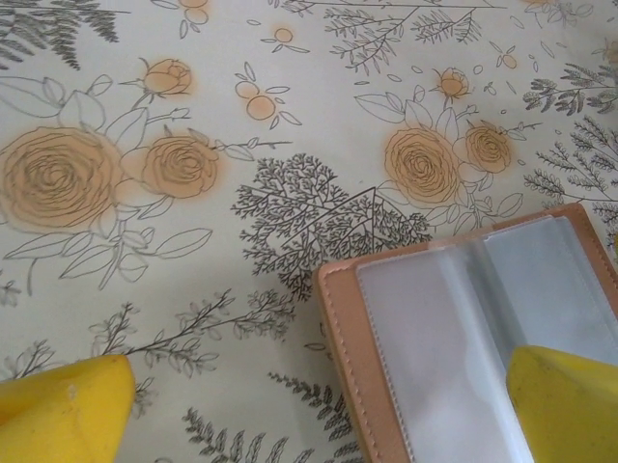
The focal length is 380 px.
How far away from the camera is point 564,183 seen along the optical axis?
0.647 feet

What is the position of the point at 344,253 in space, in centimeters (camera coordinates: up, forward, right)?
(-0.8, 15.2, 1.3)

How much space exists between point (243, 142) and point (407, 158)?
0.246 feet

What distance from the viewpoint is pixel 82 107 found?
0.458ft

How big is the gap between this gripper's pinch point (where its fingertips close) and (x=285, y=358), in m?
0.043

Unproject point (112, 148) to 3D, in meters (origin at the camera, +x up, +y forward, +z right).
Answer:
(0.031, 0.138, -0.074)

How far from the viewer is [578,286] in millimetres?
174

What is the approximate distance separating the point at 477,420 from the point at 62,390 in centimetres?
13.7

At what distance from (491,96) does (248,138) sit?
5.33 inches

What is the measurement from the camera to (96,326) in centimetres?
12.0

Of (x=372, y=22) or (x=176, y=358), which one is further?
(x=372, y=22)

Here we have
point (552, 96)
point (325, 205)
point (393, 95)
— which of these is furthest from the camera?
point (552, 96)

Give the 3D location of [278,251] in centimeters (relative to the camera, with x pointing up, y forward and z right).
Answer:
(-0.7, 14.4, -1.3)

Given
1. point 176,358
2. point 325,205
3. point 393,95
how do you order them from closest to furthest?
point 176,358 → point 325,205 → point 393,95

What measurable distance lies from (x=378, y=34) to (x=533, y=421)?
7.12 inches

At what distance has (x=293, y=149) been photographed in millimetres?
159

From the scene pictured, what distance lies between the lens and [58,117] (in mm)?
136

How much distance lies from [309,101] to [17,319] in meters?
0.135

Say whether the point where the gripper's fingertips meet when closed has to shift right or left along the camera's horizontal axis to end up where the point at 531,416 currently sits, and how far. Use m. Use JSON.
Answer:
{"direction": "right", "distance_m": 0.048}

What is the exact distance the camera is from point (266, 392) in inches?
5.06

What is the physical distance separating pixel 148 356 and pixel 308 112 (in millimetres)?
116

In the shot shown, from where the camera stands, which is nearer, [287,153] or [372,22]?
[287,153]

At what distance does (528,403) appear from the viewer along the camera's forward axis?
3.36 inches

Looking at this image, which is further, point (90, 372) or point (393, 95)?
point (393, 95)

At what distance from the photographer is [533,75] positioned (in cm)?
21.6

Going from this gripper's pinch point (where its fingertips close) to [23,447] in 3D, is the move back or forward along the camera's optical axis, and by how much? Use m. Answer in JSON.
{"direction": "back", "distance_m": 0.031}

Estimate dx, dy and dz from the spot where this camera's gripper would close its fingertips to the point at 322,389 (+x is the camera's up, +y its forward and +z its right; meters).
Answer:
(-0.022, 0.040, 0.002)
